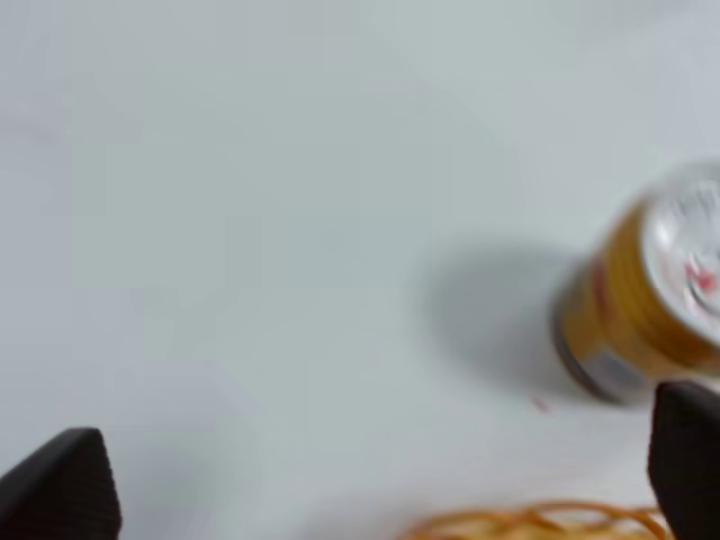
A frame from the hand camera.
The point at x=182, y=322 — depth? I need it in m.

0.268

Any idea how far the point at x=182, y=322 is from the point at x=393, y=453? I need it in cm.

9.5

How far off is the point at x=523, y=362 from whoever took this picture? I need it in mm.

266

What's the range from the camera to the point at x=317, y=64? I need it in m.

0.315

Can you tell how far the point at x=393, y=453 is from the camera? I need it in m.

0.254

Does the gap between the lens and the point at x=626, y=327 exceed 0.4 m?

No.

